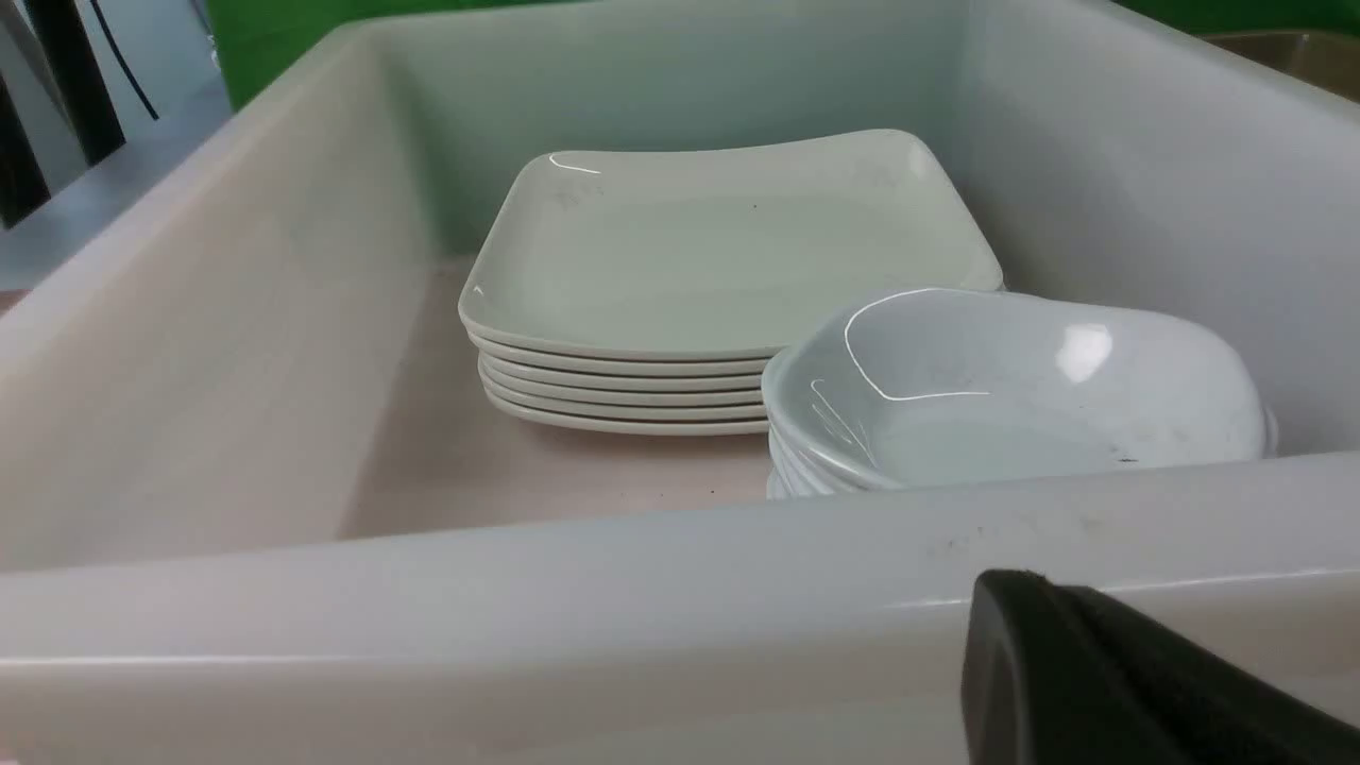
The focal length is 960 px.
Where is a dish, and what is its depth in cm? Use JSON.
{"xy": [956, 386], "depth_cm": 30.8}
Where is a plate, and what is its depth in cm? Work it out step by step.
Position in the image: (673, 256)
Endpoints: (473, 268), (980, 232)
Apparent size = sqrt((980 - 473)^2 + (268 - 232)^2) = 508 px
Real size ≈ 23.6 cm
Depth = focal length * real size / apparent size = 960 * 23.6 / 508 = 44.6 cm
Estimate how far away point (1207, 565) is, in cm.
14.0
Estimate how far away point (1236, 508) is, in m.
0.15
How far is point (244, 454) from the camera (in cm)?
32.7
